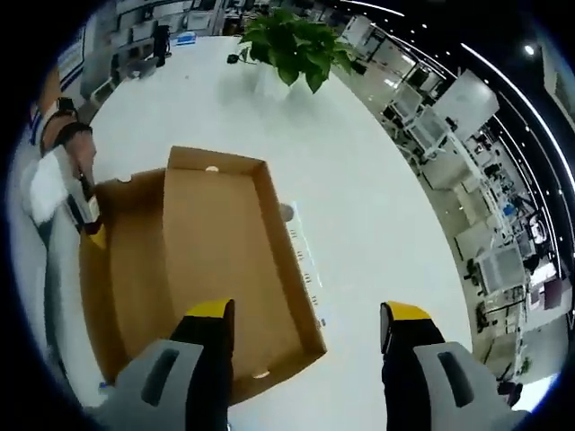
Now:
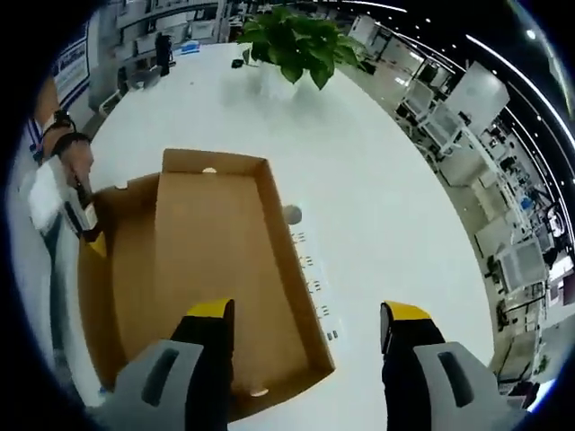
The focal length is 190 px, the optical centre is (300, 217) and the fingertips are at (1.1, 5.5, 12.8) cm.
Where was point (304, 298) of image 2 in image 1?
[299, 289]
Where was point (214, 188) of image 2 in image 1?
[215, 185]
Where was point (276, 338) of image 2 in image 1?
[273, 325]
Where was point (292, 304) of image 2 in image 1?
[287, 294]
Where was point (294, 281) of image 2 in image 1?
[289, 274]
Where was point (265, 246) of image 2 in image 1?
[263, 241]
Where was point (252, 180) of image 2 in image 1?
[250, 179]
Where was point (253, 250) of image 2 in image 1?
[253, 244]
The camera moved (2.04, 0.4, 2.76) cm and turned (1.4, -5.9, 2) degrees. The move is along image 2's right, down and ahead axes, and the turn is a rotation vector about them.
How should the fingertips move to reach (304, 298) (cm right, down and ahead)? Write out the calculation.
Same point in image 1: (299, 289)
Lens distortion: small
With the camera's turn undone = (299, 289) rotated by (-1.4, 5.9, -2) degrees = (321, 294)
Shift in x = 321 - 304 = 17 px
Pixels from centre = 321 - 300 = 21 px
Depth = (focal length * move right - pixels from centre * move ahead) / shift = (190 * 2.04 - 21 * 2.76) / 17 = (387.6 - 57.96) / 17 = 329.64 / 17 = 19.4 cm
Right of the camera ~ 0.5 cm
Down from the camera ~ 8.8 cm
Offset = (right, down, depth) - fingertips = (0.5, 8.8, 19.4) - (1.1, 5.5, 12.8) = (-0.6, 3.3, 6.6) cm
Would the fingertips close on that exact spot? no
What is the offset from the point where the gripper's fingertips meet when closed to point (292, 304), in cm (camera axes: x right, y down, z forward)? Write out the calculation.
Same point in image 1: (287, 294)
Lens distortion: small
With the camera's turn undone = (287, 294) rotated by (-1.4, 5.9, -2) degrees = (309, 299)
Shift in x = 309 - 292 = 17 px
Pixels from centre = 309 - 300 = 9 px
Depth = (focal length * move right - pixels from centre * move ahead) / shift = (190 * 2.04 - 9 * 2.76) / 17 = (387.6 - 24.84) / 17 = 362.76 / 17 = 21.3 cm
Right of the camera ~ -1.0 cm
Down from the camera ~ 10.6 cm
Offset = (right, down, depth) - fingertips = (-1.0, 10.6, 21.3) - (1.1, 5.5, 12.8) = (-2.1, 5.1, 8.5) cm
Would the fingertips close on that exact spot? no
